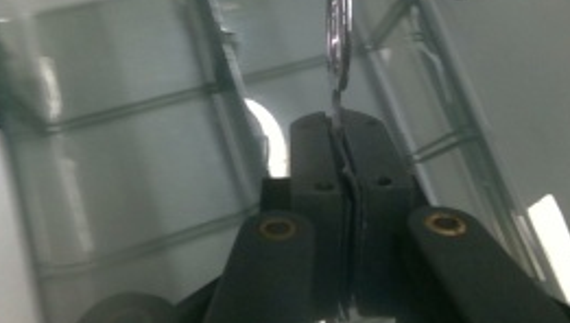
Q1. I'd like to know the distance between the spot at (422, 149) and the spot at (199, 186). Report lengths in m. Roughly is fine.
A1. It's about 0.08m.

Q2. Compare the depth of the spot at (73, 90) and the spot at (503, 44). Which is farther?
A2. The spot at (503, 44) is the more distant one.

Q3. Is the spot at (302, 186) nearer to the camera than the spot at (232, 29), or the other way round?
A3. Looks like the spot at (302, 186).

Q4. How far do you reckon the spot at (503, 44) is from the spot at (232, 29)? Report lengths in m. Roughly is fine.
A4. Somewhere around 0.11m.

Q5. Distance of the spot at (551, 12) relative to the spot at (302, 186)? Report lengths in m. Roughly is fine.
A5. They're about 0.18m apart.

